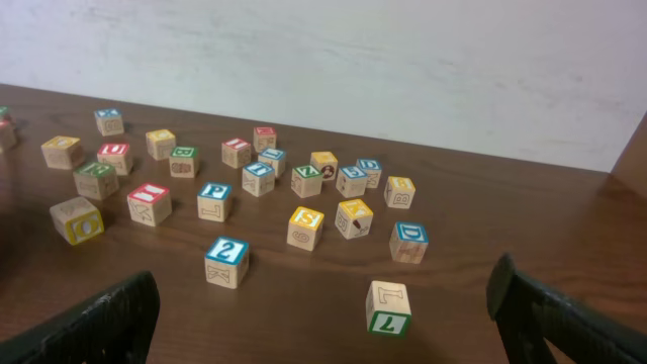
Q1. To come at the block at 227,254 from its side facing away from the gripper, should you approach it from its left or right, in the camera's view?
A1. left

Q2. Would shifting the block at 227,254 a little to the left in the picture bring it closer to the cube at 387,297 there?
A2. no

